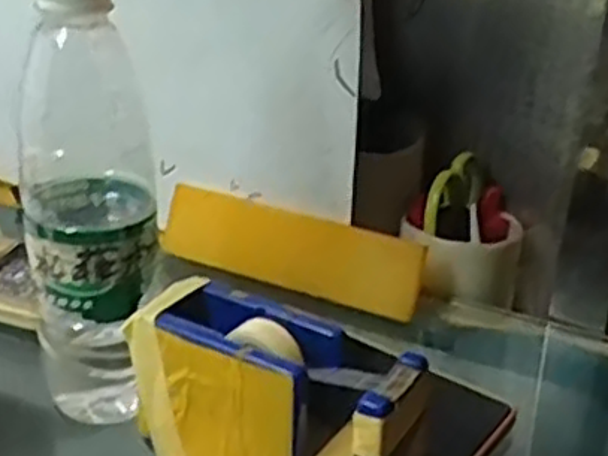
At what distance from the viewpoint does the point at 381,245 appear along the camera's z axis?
56.6 cm

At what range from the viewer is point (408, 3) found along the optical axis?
655 mm

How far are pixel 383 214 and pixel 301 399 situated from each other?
256 millimetres

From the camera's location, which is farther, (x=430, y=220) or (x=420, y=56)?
(x=420, y=56)

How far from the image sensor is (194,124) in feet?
2.029

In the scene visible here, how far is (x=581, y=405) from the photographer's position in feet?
1.799

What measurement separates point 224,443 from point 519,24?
13.39 inches

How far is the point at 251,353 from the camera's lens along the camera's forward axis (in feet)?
1.260

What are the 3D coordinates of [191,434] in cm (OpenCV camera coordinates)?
(-5.2, 9.6, 41.7)

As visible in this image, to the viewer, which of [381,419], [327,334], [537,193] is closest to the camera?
[381,419]

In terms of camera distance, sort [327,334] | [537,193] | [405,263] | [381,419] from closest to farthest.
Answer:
[381,419], [327,334], [405,263], [537,193]

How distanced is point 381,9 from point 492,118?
11.3 cm

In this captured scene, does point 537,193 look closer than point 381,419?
No

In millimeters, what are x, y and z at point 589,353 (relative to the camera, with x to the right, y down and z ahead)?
(177, 78, 544)

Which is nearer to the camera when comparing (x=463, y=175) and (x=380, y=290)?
(x=380, y=290)

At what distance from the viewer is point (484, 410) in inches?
18.81

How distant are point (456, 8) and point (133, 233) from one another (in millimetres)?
319

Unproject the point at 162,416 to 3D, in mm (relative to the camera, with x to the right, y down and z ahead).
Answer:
(-68, 90, 427)

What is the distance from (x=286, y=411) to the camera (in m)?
0.382

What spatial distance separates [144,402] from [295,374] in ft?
0.317

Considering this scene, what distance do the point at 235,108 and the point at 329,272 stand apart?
126 mm

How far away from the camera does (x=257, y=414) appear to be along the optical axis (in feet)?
1.279

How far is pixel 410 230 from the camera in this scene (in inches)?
23.96
